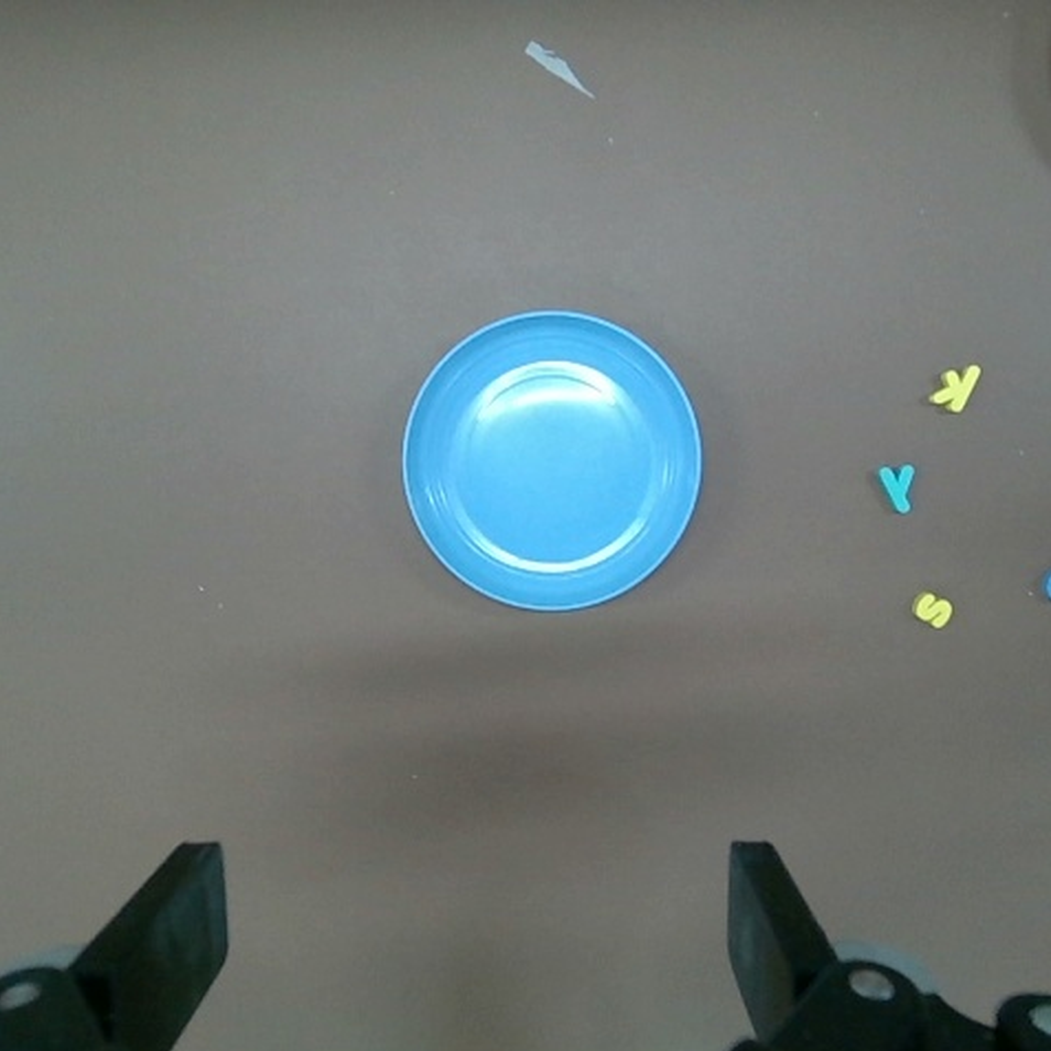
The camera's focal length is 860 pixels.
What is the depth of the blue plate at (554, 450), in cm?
56.9
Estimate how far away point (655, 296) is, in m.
0.576
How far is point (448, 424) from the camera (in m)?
0.574
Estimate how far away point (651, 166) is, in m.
0.567
